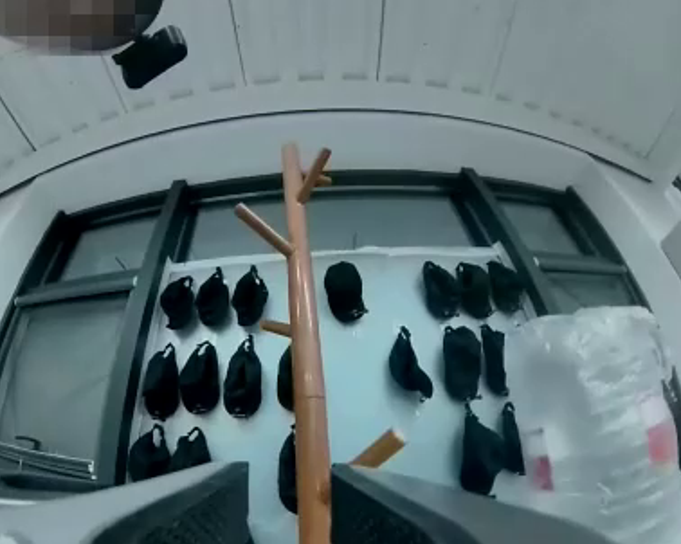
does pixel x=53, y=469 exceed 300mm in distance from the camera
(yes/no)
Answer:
Yes
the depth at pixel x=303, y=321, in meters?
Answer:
0.292m from the camera.
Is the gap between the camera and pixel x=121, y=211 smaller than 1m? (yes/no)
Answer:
No
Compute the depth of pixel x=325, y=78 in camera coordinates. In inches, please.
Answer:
Around 56.5in.
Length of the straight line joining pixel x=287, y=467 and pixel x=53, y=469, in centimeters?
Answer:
I'd say 85.9cm.
